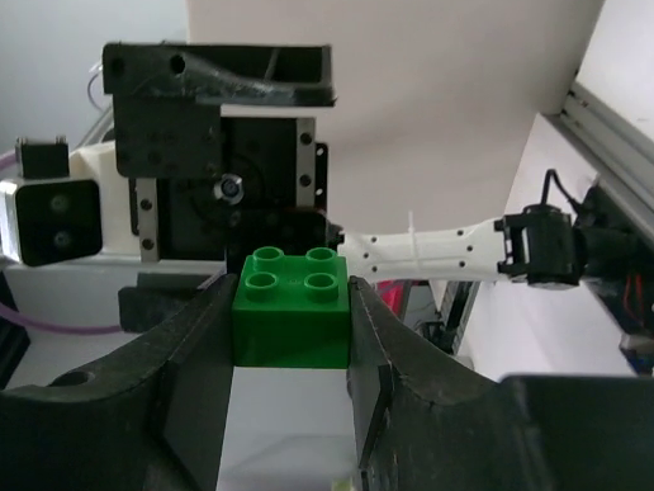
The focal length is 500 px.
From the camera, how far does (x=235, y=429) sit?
115.26 inches

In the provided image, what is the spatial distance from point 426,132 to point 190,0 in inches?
15.77

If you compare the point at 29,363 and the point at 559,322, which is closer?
the point at 559,322

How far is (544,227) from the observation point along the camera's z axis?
52.9 centimetres

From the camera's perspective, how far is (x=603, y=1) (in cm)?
66.7

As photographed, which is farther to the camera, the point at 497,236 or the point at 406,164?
the point at 406,164

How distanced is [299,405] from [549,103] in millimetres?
2548

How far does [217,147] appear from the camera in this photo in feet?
0.746

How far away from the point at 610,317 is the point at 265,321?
60.2cm

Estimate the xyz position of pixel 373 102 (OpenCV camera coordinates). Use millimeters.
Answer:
(71, -220, 755)

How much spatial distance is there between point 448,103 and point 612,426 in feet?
2.556

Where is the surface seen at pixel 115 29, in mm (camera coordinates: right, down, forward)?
(-895, -914, 2028)

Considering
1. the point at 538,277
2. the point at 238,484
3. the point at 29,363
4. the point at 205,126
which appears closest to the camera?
the point at 205,126

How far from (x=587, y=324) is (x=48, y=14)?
2.274 metres

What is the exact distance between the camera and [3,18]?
199.5 cm

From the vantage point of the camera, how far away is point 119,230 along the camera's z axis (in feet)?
0.833

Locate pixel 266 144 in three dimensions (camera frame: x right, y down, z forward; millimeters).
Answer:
(-30, -50, 241)

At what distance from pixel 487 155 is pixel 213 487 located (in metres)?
0.789

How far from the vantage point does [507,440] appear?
0.036 meters

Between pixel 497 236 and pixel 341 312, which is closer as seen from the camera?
pixel 341 312

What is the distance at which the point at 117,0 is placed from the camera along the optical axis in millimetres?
1947

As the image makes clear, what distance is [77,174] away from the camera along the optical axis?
9.61 inches

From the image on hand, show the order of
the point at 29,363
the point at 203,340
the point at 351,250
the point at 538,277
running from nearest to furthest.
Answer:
1. the point at 203,340
2. the point at 538,277
3. the point at 351,250
4. the point at 29,363
